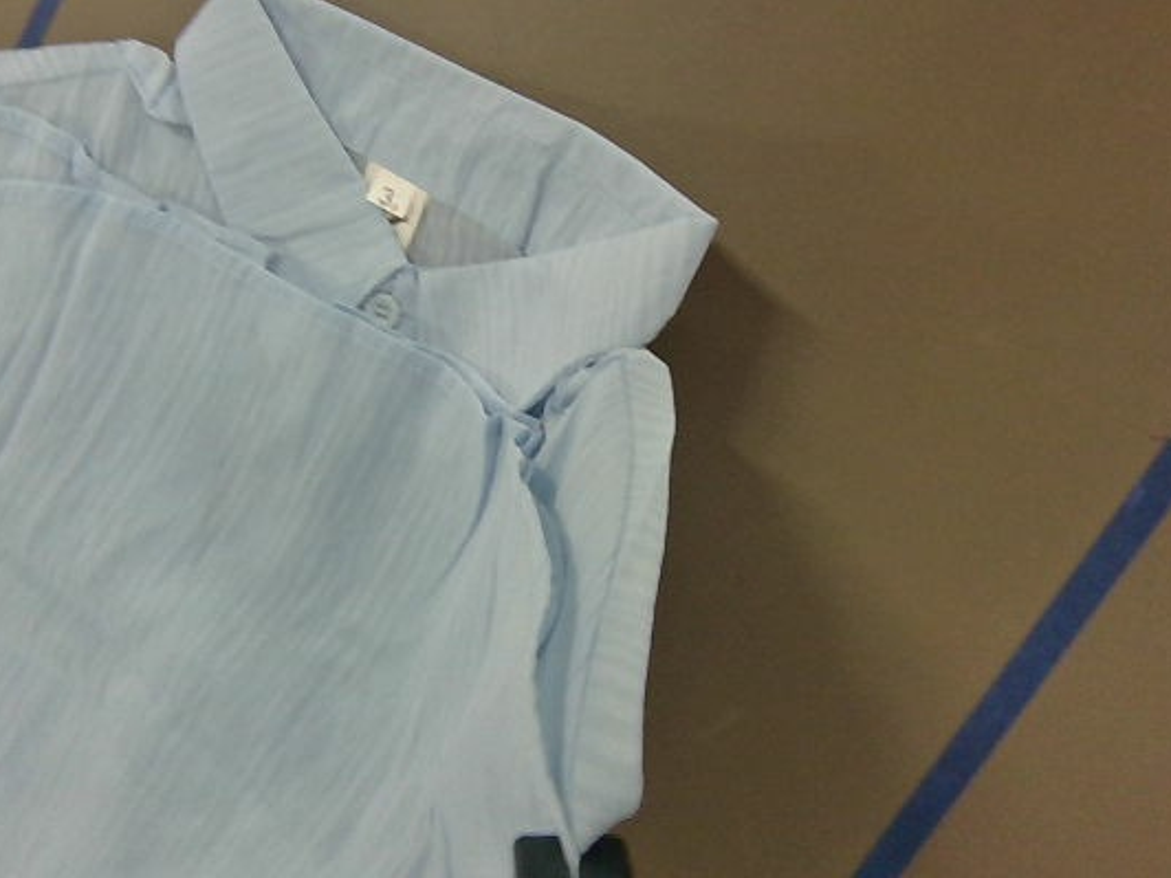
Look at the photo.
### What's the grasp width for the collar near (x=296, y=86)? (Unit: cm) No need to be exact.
~8 centimeters

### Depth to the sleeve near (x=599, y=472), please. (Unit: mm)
~247 millimeters

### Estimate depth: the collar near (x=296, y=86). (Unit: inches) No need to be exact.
~13 inches

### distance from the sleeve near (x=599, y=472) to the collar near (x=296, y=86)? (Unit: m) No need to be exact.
~0.17 meters

